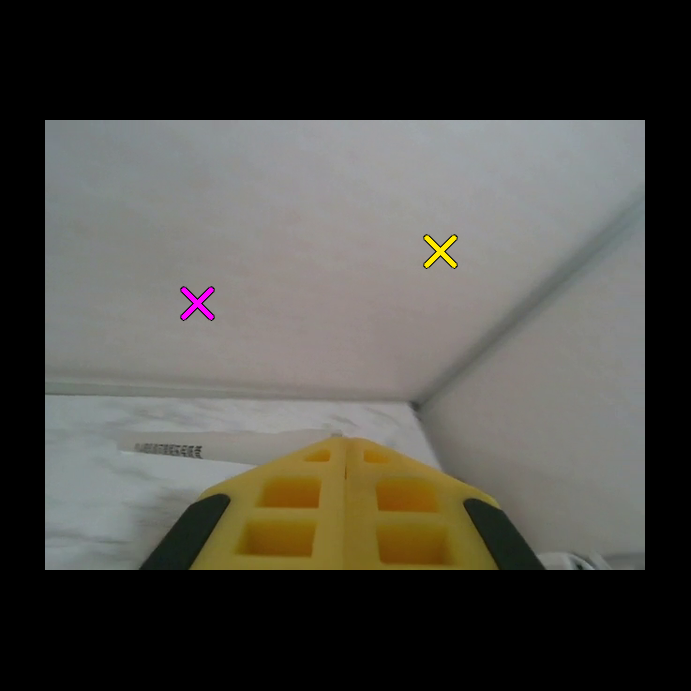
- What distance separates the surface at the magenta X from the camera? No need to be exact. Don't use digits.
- twenty-two inches
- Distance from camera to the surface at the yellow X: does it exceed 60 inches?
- no
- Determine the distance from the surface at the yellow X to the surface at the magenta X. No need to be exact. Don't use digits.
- sixteen inches
